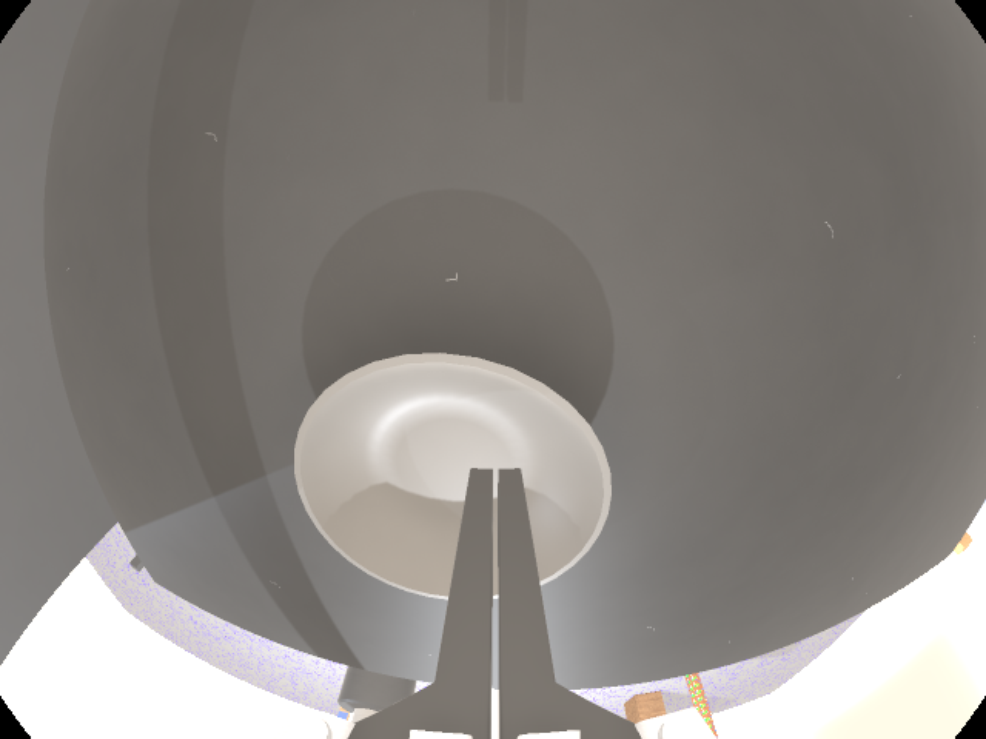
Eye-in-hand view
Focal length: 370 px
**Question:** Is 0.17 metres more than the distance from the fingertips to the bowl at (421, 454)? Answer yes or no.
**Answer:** Yes.

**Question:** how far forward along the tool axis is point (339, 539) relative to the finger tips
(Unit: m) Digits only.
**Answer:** 0.041

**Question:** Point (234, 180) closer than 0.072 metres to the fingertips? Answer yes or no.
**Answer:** No.

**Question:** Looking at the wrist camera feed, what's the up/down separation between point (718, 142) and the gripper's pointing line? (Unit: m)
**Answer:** 0.103 up

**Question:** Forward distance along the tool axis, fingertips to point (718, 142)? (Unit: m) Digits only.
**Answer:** 0.066

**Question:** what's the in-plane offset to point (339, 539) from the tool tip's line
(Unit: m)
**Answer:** 0.071 left / 0.067 down

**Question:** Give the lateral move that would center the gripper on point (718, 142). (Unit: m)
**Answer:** 0.088 right

